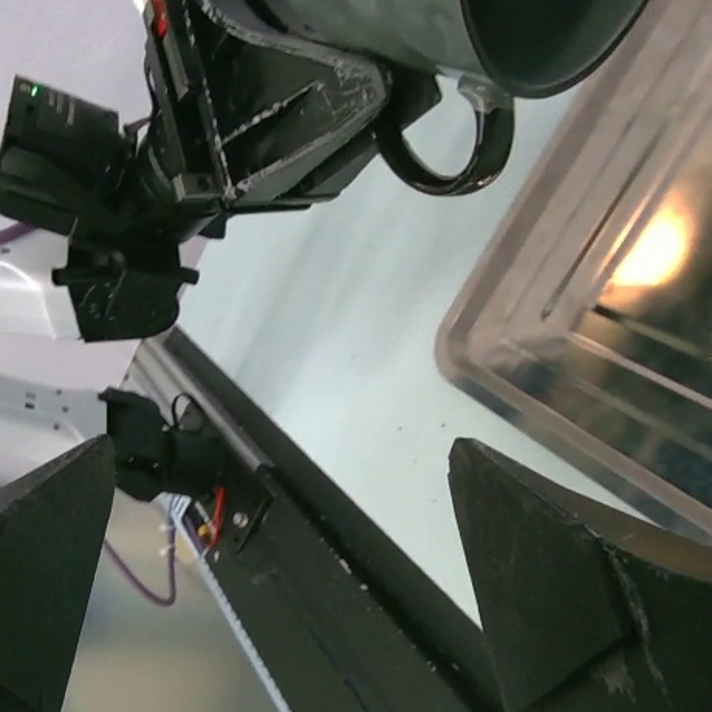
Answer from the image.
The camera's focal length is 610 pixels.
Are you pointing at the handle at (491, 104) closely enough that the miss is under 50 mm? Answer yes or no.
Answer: No.
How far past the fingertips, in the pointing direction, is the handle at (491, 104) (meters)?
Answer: About 0.079 m.
